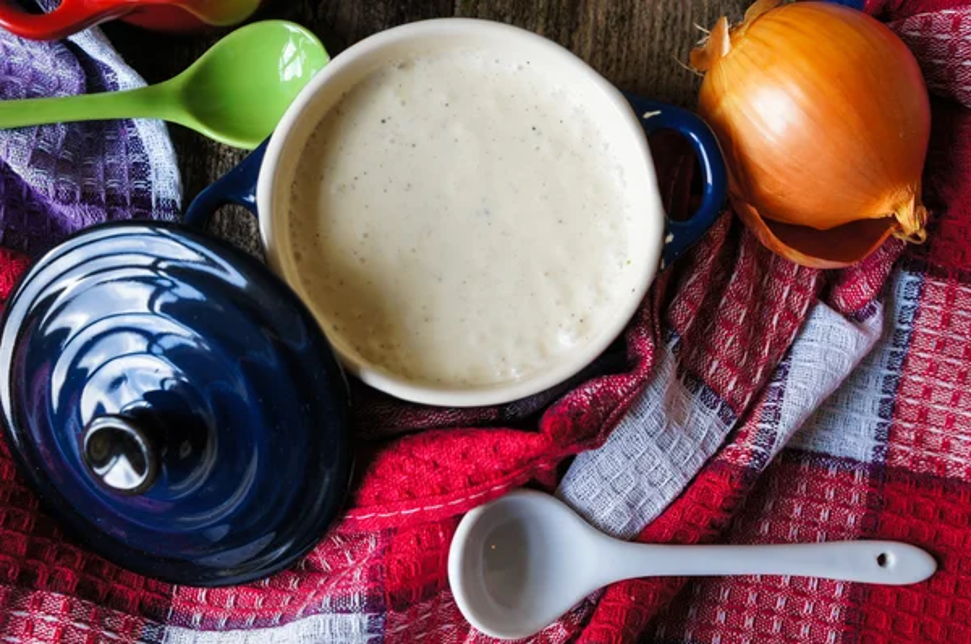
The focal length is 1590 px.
Prompt: Tell me how long the white ceramic spoon at (x=580, y=559) is, end to end. Give it in centimetres.
Response: 14 centimeters

Prompt: Could you tell me how long the white spoon handle at (x=771, y=562) is in the real world, in centimetres?
Response: 10 centimeters

Prompt: How broad is the lid knob, in centimetres?
Response: 2 centimeters

Prompt: I'd like to know the distance between the lid knob at (x=122, y=453) and the white spoon handle at (x=771, y=562). Give it in centimetres.
Response: 19 centimeters

Prompt: Which is the more distant of the white spoon handle at (x=771, y=562) and the lid knob?
Response: the white spoon handle

Prompt: Depth of the white ceramic spoon at (x=580, y=559) from the viewer, in centimetres?
Response: 46 centimeters

